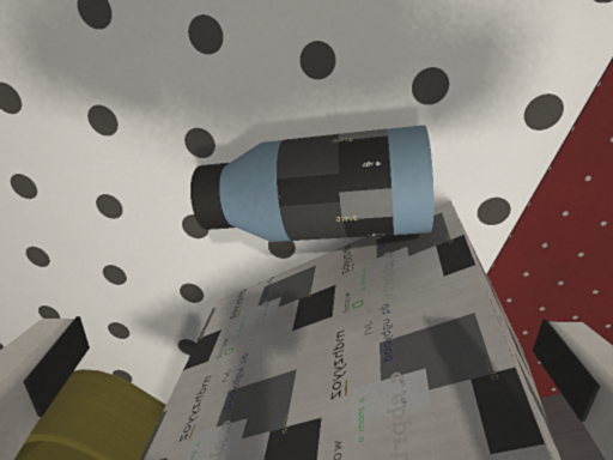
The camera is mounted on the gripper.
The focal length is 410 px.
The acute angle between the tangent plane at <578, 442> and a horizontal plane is 90°.
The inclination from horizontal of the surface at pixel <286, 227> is 18°.
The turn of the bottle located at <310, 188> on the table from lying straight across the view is 9°.
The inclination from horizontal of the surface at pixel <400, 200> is 6°.
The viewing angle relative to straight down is 32°.
